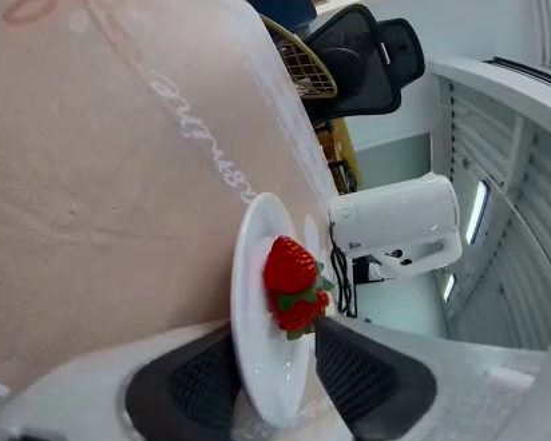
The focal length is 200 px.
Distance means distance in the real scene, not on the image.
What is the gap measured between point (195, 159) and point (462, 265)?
532.6cm

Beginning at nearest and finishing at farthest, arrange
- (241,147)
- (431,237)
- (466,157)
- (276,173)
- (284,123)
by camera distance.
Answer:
(241,147), (276,173), (284,123), (431,237), (466,157)

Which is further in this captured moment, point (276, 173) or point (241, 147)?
point (276, 173)

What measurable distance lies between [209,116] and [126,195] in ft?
0.298

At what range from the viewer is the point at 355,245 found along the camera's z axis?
0.411 meters

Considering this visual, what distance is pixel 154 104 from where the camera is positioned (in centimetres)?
9.6

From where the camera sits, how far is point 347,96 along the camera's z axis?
2.781 ft

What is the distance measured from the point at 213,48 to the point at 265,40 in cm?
21.8

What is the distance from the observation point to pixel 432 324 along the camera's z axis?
3.866m

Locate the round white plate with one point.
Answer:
(253, 337)

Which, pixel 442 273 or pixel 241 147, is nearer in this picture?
pixel 241 147

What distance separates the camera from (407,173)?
12.361ft

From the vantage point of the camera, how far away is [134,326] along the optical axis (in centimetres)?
6.8

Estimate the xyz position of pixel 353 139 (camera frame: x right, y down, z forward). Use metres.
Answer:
(1.478, -1.546, 3.529)

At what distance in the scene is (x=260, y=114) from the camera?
0.709 feet

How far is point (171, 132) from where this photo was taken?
0.106 m

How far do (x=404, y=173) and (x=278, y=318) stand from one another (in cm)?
470.2

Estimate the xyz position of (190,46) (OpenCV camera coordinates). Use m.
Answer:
(-0.069, -0.140, 0.126)
